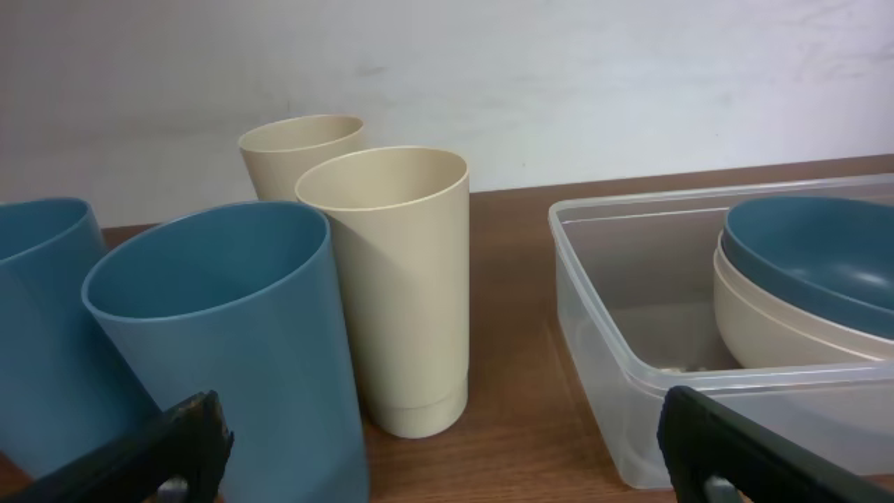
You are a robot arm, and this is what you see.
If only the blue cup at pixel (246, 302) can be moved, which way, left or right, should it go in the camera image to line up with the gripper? right
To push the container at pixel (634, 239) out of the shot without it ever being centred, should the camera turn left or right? left
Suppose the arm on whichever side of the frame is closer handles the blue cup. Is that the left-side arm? yes
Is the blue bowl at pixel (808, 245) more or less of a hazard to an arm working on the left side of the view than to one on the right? less
